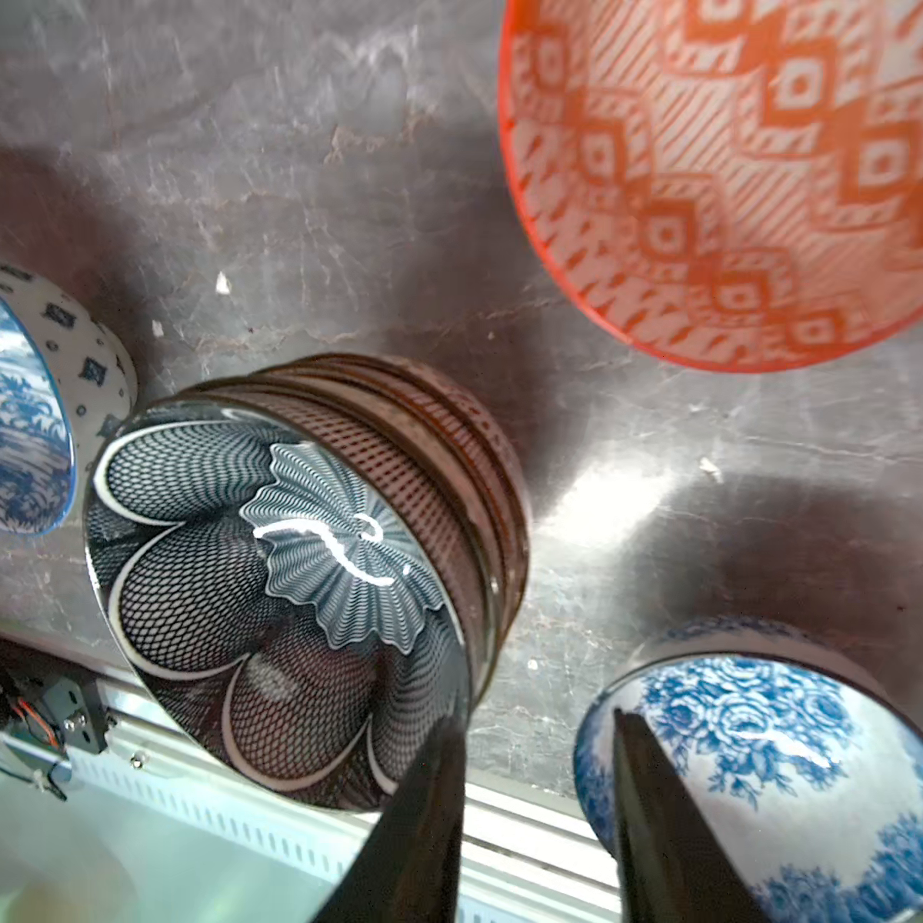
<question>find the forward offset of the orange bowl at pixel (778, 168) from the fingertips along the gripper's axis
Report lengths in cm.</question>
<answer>10.8 cm more.</answer>
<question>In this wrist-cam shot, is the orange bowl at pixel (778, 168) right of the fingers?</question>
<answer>Yes.</answer>
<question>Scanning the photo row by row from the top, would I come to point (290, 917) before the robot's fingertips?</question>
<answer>No.</answer>
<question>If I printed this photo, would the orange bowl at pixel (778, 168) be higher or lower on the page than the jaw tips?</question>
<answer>In the photo, the orange bowl at pixel (778, 168) appears higher than the jaw tips.</answer>
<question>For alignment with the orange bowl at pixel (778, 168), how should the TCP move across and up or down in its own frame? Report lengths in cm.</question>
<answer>Move the gripper 7.1 cm to the right and 8.9 cm up.</answer>
